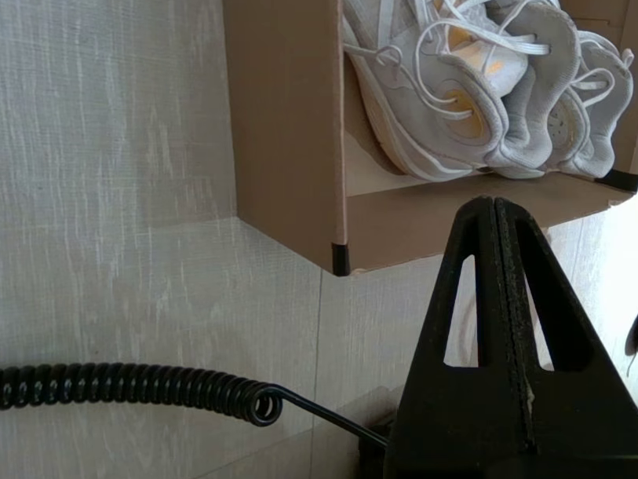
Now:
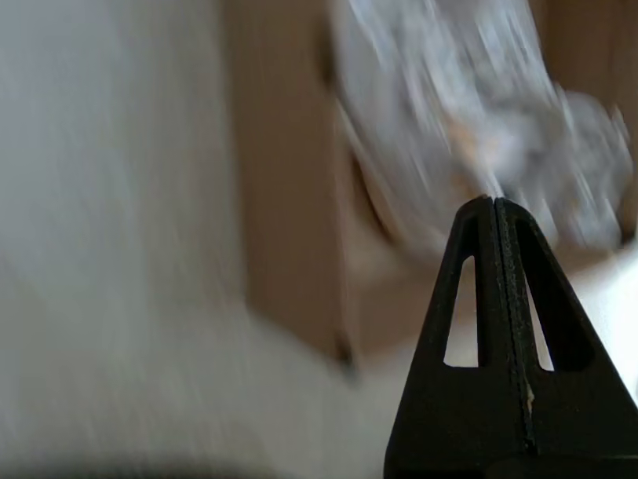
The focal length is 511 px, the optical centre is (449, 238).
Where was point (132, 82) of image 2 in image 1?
out of view
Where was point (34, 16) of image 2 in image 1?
out of view
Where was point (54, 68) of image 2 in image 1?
out of view
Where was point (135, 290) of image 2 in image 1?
[123, 192]
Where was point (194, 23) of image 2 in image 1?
out of view
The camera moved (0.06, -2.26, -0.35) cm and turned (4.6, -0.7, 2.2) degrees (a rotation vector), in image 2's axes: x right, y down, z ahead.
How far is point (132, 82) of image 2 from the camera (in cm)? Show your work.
In image 1: out of view, so can't triangulate
Depth by eye ≈ 24.3 cm
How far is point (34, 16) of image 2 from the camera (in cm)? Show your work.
In image 1: out of view, so can't triangulate
Depth by eye ≈ 21.4 cm
